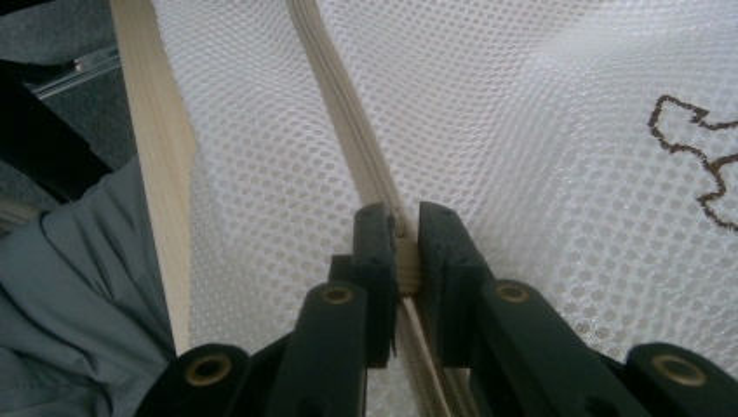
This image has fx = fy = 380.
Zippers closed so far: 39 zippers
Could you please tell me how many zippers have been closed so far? 39 zippers
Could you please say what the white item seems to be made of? It seems to be made of a synthetic mesh fabric.
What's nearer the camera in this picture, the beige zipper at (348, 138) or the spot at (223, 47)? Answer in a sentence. Looking at the beige zipper at (348, 138) and the spot at (223, 47), the camera sits closer to the beige zipper at (348, 138).
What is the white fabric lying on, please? A light wooden table
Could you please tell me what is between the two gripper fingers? The zipper's slider
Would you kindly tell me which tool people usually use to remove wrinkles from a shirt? An iron
